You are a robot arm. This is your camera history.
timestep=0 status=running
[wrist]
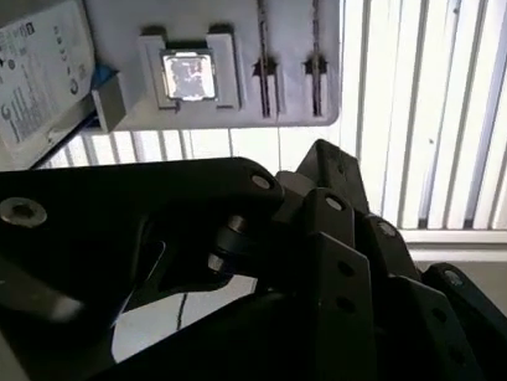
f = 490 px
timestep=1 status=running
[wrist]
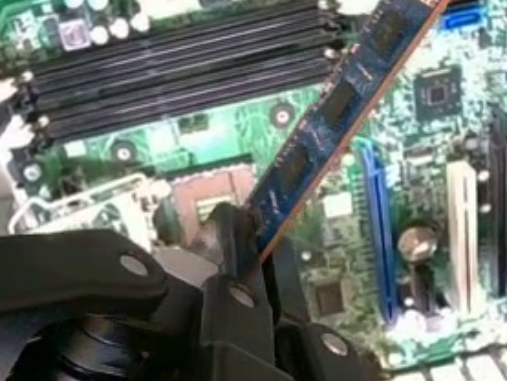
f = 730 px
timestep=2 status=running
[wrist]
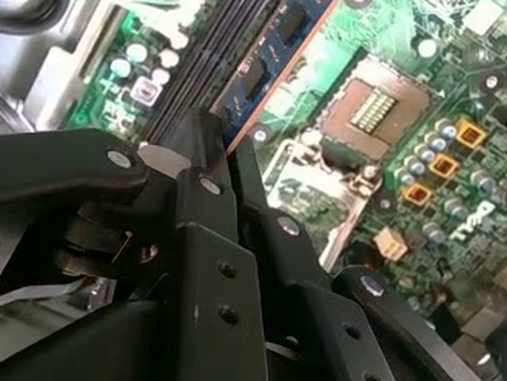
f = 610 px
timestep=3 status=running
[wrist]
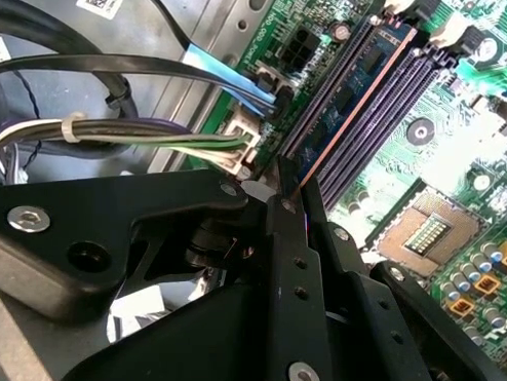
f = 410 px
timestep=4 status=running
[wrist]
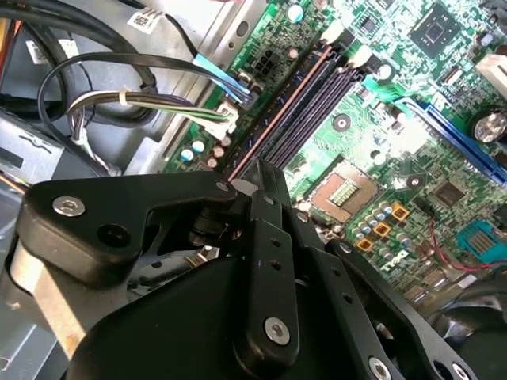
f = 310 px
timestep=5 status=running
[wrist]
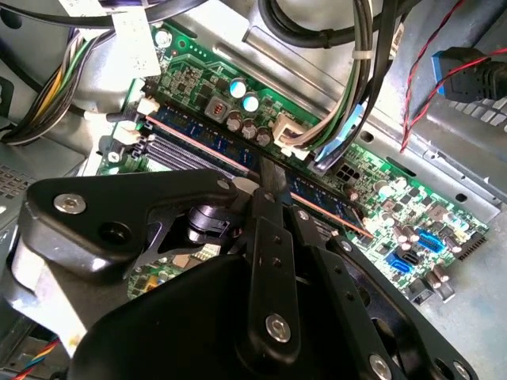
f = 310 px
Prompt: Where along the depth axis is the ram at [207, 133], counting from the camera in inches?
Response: 6.3 inches

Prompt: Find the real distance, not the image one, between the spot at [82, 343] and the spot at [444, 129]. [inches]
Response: 6.9 inches

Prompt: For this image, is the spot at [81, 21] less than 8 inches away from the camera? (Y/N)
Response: Y

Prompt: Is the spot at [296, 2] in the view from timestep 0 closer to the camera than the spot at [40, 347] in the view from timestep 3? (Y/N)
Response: N

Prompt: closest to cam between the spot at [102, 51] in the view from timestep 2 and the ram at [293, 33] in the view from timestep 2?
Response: the ram at [293, 33] in the view from timestep 2

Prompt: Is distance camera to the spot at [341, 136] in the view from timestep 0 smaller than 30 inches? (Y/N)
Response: Y

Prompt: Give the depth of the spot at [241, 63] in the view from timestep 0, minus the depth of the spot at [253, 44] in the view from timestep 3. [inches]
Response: 7.5 inches

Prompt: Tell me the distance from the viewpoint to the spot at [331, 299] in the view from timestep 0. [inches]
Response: 3.2 inches

